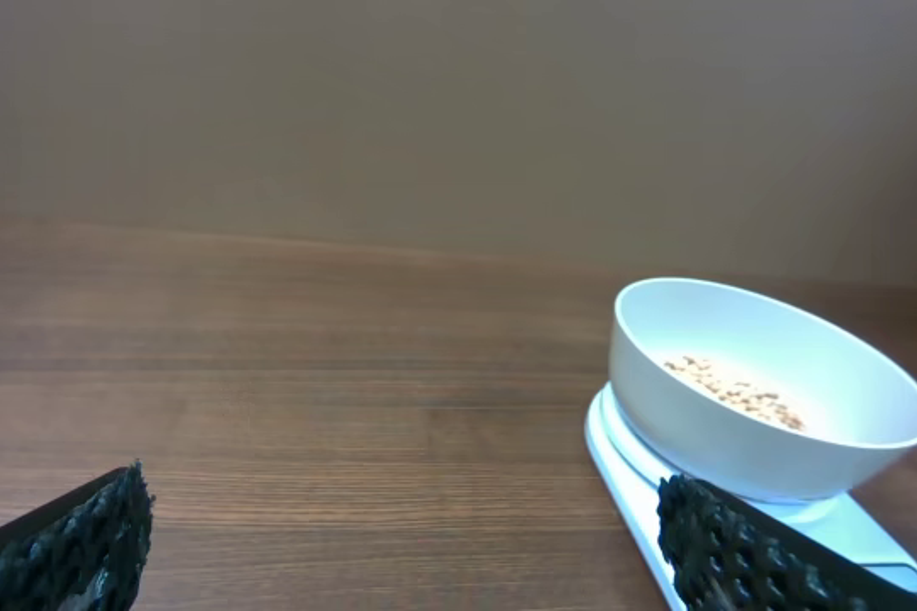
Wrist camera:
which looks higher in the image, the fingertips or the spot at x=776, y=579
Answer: the fingertips
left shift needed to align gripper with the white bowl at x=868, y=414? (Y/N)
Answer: N
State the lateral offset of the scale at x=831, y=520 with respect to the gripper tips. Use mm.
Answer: right by 239
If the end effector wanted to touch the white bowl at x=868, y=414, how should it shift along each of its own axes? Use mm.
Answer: right by 267, then down by 128, then forward by 192
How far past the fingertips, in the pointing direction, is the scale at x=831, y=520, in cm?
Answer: 16
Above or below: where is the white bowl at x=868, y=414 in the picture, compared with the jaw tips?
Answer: above
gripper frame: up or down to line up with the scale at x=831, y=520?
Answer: down
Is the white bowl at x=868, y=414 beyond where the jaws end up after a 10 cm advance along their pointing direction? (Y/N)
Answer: Y
